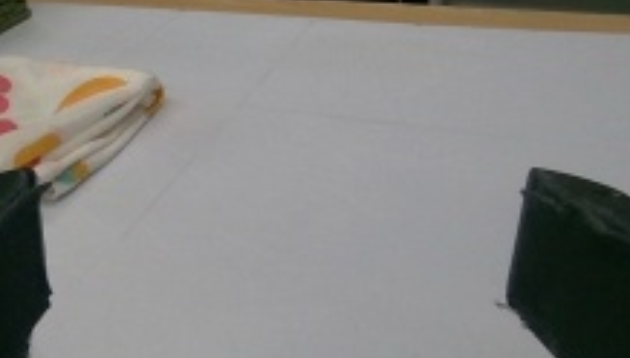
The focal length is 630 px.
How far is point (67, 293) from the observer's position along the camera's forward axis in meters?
0.247

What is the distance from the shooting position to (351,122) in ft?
1.168

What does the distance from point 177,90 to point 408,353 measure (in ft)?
0.789

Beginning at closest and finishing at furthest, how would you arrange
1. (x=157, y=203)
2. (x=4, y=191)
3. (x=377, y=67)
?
(x=4, y=191), (x=157, y=203), (x=377, y=67)

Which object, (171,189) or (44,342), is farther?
(171,189)

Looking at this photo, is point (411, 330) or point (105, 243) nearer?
point (411, 330)

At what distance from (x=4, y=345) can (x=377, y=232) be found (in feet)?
0.696

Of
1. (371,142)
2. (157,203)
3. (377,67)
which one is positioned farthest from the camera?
(377,67)

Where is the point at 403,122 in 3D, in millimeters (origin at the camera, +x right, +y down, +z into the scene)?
(47, -31, 355)

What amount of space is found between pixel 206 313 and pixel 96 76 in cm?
20.1

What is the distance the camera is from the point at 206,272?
0.257m

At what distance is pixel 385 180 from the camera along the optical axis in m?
0.310

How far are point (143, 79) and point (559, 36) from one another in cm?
27.5

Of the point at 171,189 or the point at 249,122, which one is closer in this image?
the point at 171,189

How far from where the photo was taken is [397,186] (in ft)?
1.008

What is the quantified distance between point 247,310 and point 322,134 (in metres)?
0.134

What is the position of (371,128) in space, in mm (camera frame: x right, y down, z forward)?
(30, -28, 352)

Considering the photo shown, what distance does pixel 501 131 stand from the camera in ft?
1.136

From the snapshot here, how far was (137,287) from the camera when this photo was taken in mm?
251

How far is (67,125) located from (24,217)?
0.257 m

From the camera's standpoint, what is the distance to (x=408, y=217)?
28.7cm

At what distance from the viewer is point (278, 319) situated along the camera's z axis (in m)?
0.237

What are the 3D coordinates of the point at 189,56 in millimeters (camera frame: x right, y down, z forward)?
(-90, -88, 442)
